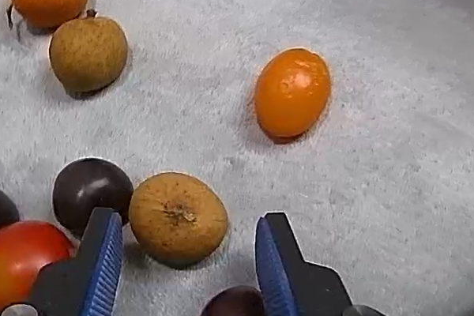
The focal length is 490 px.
**Which half of the photo should I crop off to remove the small brownish-green fruit near (90, 46), right or left?**
left

**Suppose the image is mirrored so that its left and right trade places. Is the small brownish-green fruit near (90, 46) then on the right or left side?**
right

